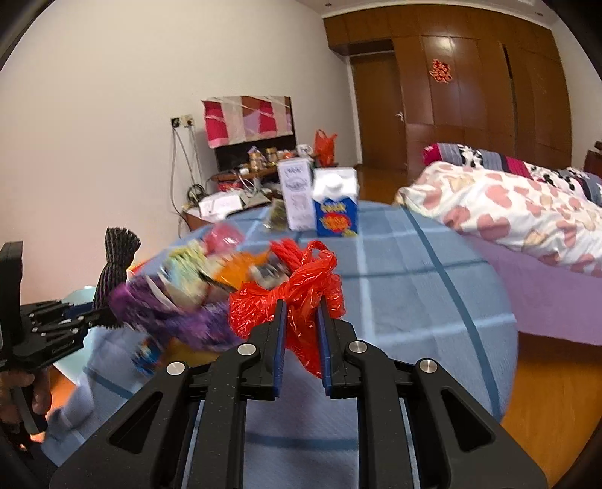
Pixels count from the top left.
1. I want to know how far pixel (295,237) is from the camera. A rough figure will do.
42 cm
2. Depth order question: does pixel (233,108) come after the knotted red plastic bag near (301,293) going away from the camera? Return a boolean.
true
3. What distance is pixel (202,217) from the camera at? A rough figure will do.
135 cm
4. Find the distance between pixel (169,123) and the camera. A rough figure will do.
126 cm
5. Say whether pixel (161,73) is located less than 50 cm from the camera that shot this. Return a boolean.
false
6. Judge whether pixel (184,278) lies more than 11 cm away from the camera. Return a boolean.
true
